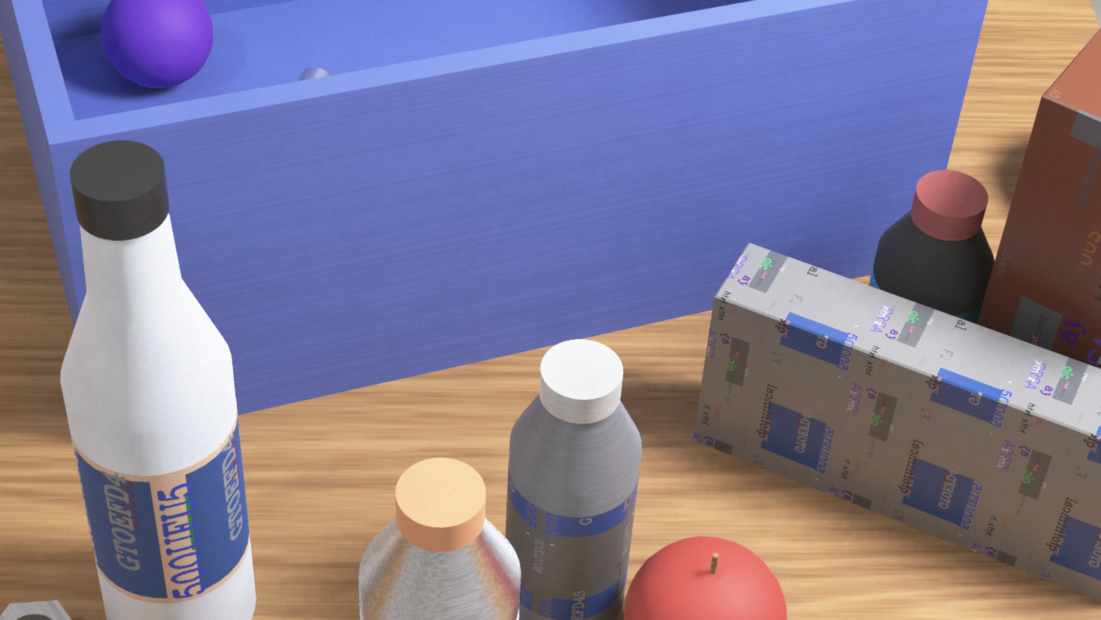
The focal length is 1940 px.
For the spot at pixel (992, 193) versus the bottle at (152, 407), the deeper object is the spot at pixel (992, 193).
The camera is separated from the spot at pixel (993, 245) by 96 centimeters.
The ball at (157, 39) has a depth from the camera of 97 centimeters.
The picture puts the spot at pixel (460, 527) at a depth of 64 centimeters.
The spot at pixel (214, 449) sits 69 centimeters from the camera.
The distance from the camera to the spot at pixel (654, 279) is 89 centimeters.
Of the spot at pixel (687, 53) and the spot at pixel (393, 34), the more distant from the viewpoint is the spot at pixel (393, 34).
